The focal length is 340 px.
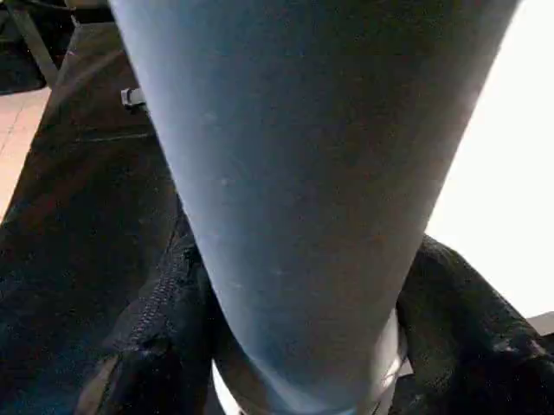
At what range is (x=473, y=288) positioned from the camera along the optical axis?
7.0 centimetres

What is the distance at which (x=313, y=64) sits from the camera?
0.031 meters

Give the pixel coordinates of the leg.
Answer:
(312,173)

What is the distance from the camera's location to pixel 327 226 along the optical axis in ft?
0.145

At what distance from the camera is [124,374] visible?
54mm

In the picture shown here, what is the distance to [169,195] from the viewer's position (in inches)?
7.60

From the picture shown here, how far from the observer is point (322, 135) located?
1.41 inches
